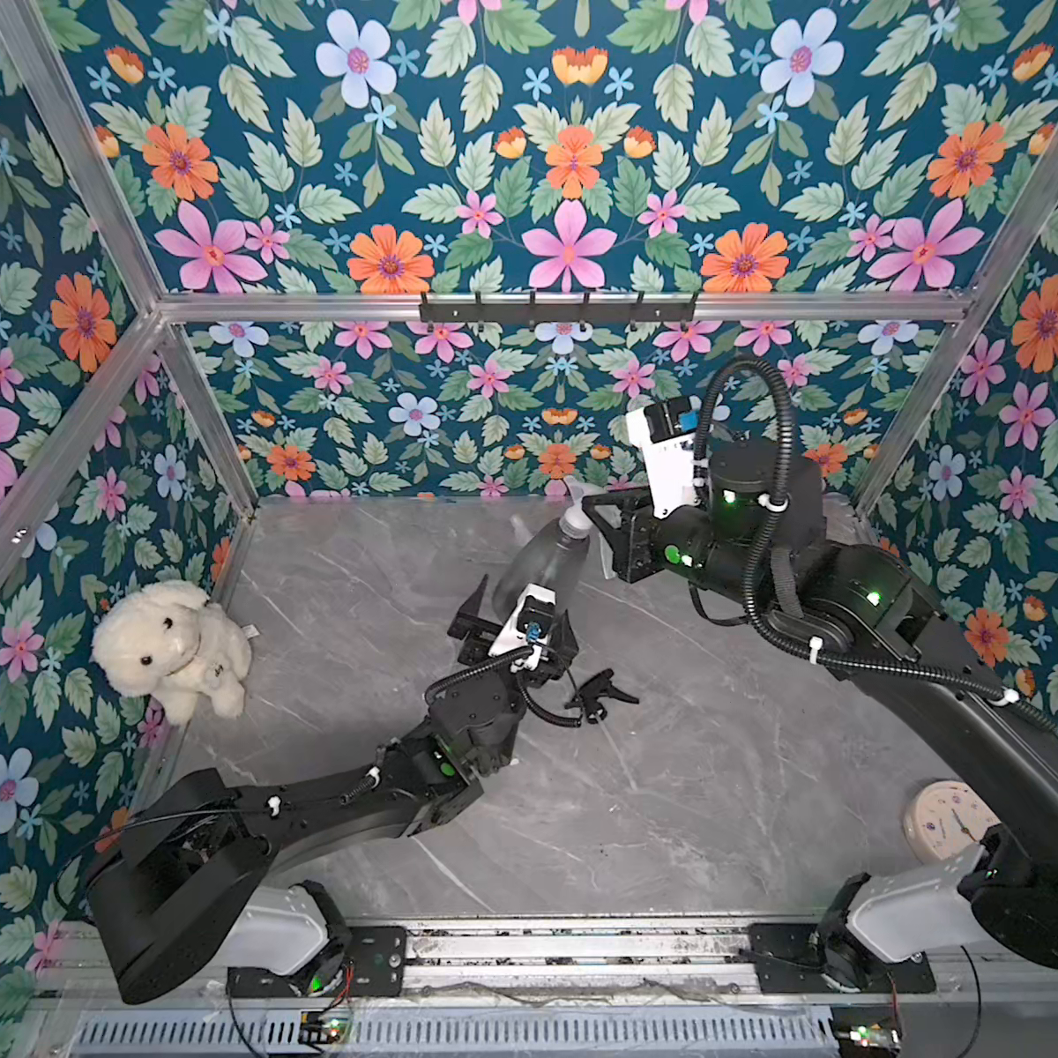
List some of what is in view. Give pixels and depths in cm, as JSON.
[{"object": "white plush teddy bear", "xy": [167, 641], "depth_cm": 83.5}, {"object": "aluminium base rail", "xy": [549, 962], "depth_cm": 76.4}, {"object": "black hook rail", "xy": [641, 312], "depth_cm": 93.6}]
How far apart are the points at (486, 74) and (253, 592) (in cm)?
82.8
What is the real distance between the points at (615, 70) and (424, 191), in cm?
26.7
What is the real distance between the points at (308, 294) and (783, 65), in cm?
66.8
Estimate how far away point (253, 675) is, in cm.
99.5
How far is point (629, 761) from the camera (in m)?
0.910
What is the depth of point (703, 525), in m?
0.507
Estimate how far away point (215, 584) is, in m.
1.165
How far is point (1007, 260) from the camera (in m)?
0.885
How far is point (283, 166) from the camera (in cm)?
81.2
